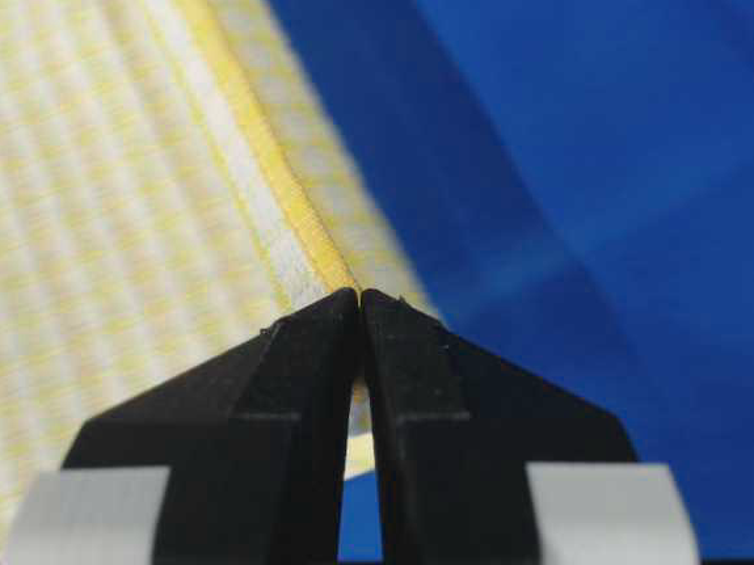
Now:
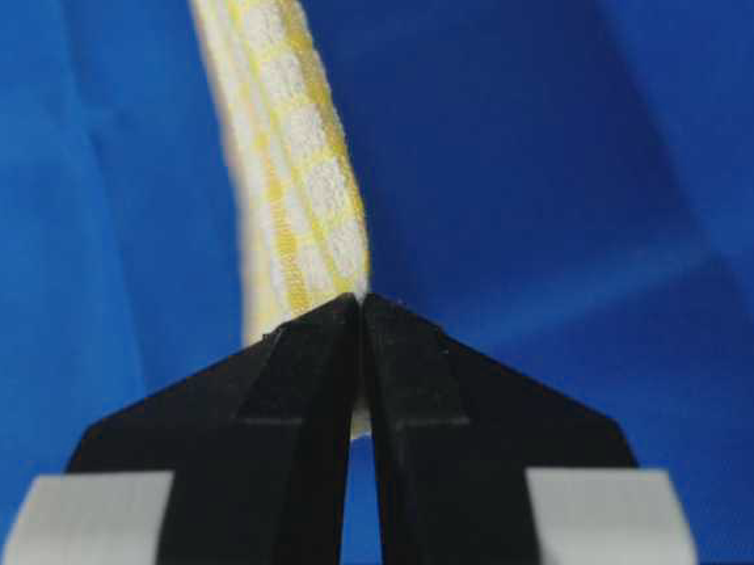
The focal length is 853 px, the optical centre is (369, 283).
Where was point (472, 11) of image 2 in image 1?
[327, 13]
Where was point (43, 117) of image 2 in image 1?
out of view
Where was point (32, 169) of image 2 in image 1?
out of view
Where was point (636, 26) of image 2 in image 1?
[504, 15]
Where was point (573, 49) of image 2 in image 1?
[439, 44]
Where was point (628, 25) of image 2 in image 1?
[495, 14]
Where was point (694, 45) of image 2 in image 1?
[566, 29]
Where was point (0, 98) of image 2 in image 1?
out of view
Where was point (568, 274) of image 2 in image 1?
[453, 289]
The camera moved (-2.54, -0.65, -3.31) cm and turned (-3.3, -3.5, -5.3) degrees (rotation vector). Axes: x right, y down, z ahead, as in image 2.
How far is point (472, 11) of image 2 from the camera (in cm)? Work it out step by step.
Match in image 1: (327, 13)
Lens distortion: small
With the camera's turn undone = (327, 13) rotated by (3.3, 3.5, 5.3) degrees = (407, -42)
Parallax in x = 407 − 472 = -65 px
Pixels from centre = 407 − 369 = 38 px
Depth = (focal length × move right − pixels from centre × move ahead) / parallax = (853 × (-2.54) − 38 × (-3.31)) / (-65) = (-2166.62 − (-125.78)) / (-65) = -2040.84 / (-65) = 31.4 cm
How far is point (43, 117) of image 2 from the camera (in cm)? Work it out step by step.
Match in image 1: out of view, so can't triangulate
Depth ≈ 33.2 cm
